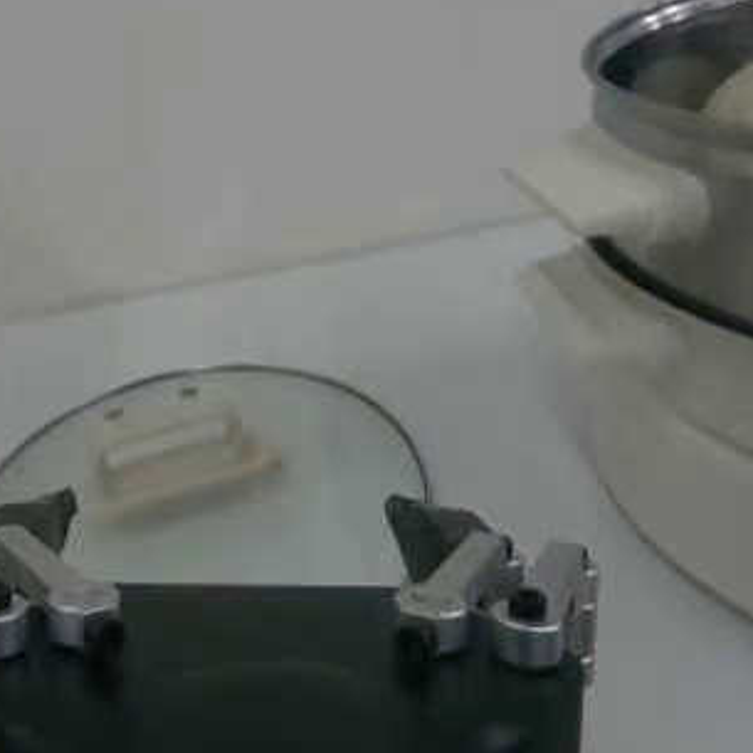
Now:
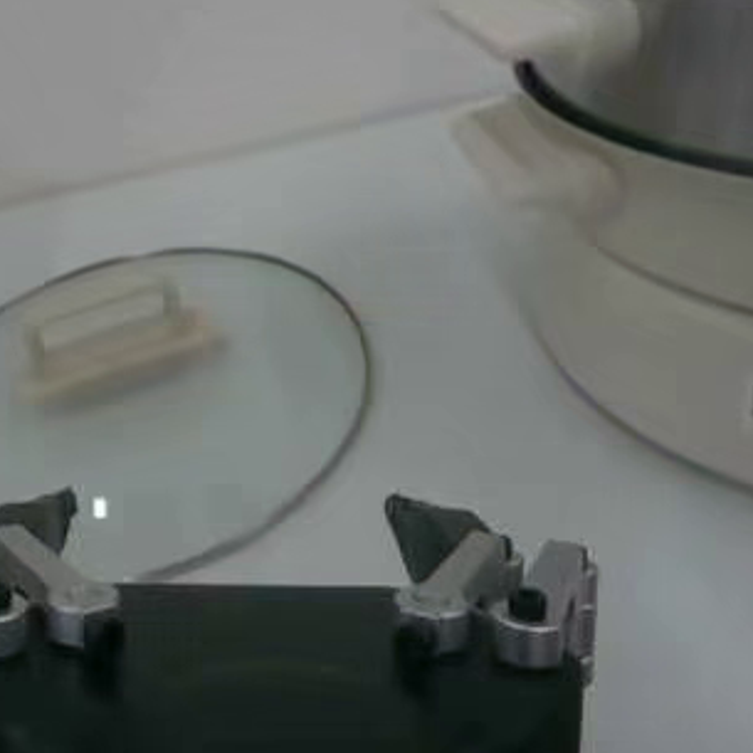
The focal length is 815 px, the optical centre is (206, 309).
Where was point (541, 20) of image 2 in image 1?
[612, 195]
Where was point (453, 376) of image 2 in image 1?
[514, 514]
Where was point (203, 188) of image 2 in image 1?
[258, 302]
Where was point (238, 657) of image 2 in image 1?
on the gripper
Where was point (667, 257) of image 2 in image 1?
[739, 422]
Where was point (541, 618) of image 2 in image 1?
on the gripper
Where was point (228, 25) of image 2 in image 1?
[286, 147]
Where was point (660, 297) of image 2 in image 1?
[731, 458]
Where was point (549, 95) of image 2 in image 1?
[618, 257]
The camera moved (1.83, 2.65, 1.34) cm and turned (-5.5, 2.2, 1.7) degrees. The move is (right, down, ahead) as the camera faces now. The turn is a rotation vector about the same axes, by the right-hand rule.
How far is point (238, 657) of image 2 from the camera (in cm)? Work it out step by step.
In image 1: it moves with the camera, so can't triangulate
Estimated depth ≈ 13.9 cm
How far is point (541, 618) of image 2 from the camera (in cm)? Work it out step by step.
In image 1: it moves with the camera, so can't triangulate
Estimated depth ≈ 14.4 cm
